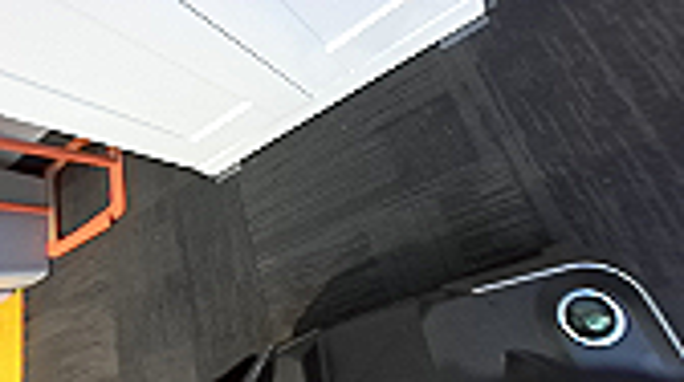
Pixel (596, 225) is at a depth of 59.0 centimetres.
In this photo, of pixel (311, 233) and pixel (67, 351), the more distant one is pixel (67, 351).
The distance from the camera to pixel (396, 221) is 76.4 centimetres.
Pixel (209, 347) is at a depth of 93.9 centimetres.
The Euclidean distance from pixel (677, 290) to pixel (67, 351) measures 168.2 centimetres.
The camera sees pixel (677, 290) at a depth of 52.4 centimetres.
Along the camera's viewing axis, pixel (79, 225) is 135.5 centimetres out.
